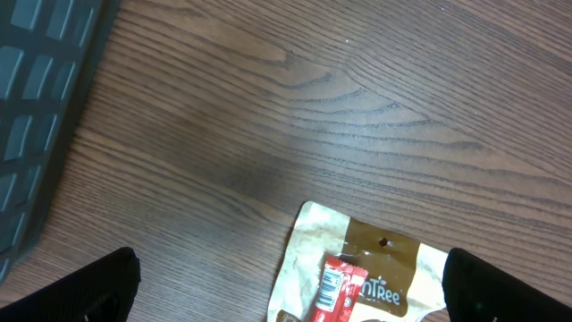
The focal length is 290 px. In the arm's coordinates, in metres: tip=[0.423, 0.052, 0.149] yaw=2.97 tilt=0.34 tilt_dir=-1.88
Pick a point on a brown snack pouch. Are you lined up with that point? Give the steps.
Brown snack pouch: pixel (404, 264)
Spot straight below the gripper: (276, 178)
Offset right in the image: about 0.113 m
Offset up in the image: about -0.075 m
Image right, in the arm's axes = (cos(yaw), sin(yaw)) = (cos(2.97), sin(2.97)) = (-0.985, 0.171)
Image up, in the arm's axes = (-sin(yaw), cos(yaw)) = (-0.171, -0.985)
Move = offset right * image right + offset up * image up = 0.113 * (-0.985, 0.171) + (-0.075) * (-0.171, -0.985) = (-0.098, 0.093) m
New position = tip + move = (0.423, 0.052) + (-0.098, 0.093) = (0.325, 0.145) m
Distance to move = sqrt((-0.098)^2 + 0.093^2) = 0.135 m
Lined up (within 0.02 m)? 0.135 >= 0.02, so no
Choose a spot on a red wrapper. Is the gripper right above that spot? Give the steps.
Red wrapper: pixel (344, 276)
Spot straight below the gripper: (276, 178)
Offset right in the image: about 0.054 m
Offset up in the image: about -0.073 m
Image right, in the arm's axes = (cos(yaw), sin(yaw)) = (cos(2.97), sin(2.97)) = (-0.985, 0.171)
Image up, in the arm's axes = (-sin(yaw), cos(yaw)) = (-0.171, -0.985)
Move = offset right * image right + offset up * image up = 0.054 * (-0.985, 0.171) + (-0.073) * (-0.171, -0.985) = (-0.041, 0.081) m
New position = tip + move = (0.423, 0.052) + (-0.041, 0.081) = (0.382, 0.133) m
Distance to move = sqrt((-0.041)^2 + 0.081^2) = 0.091 m
Lined up (within 0.02 m)? 0.091 >= 0.02, so no
